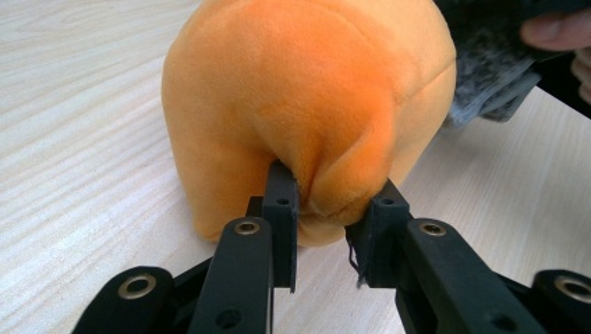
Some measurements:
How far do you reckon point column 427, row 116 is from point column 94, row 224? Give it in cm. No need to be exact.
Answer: 15 centimeters
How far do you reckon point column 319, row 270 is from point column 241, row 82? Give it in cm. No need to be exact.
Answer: 11 centimeters
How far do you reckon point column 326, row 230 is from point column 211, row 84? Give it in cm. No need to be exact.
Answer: 6 centimeters
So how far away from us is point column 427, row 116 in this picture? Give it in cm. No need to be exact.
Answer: 10 centimeters
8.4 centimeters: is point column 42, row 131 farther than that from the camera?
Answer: Yes
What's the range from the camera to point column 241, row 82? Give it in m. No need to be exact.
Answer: 0.08 meters
